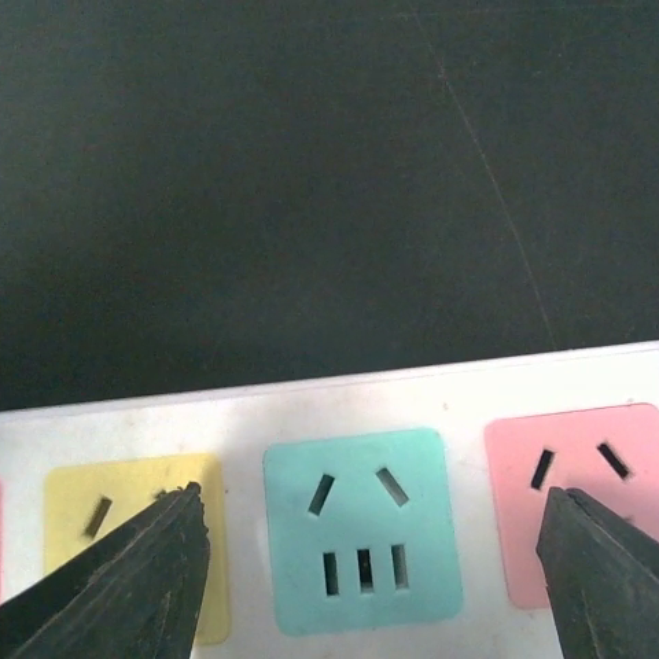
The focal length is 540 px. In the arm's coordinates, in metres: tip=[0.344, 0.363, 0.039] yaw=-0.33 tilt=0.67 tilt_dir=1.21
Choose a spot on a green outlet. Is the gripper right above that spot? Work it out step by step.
Green outlet: at (363, 549)
Spot straight below the gripper: (376, 516)
Offset right in the image: about -0.003 m
Offset up in the image: about -0.006 m
Image right, in the arm's axes = (cos(yaw), sin(yaw)) = (cos(-0.33), sin(-0.33)) = (0.946, -0.324)
Image up, in the arm's axes = (-sin(yaw), cos(yaw)) = (0.324, 0.946)
Move = offset right * image right + offset up * image up = -0.003 * (0.946, -0.324) + (-0.006) * (0.324, 0.946) = (-0.005, -0.005) m
Target = tip + move = (0.344, 0.363) + (-0.005, -0.005) = (0.339, 0.358) m
Length of the move = sqrt((-0.005)^2 + (-0.005)^2) = 0.007 m
Lined up (within 0.02 m)? 0.007 < 0.02, so yes
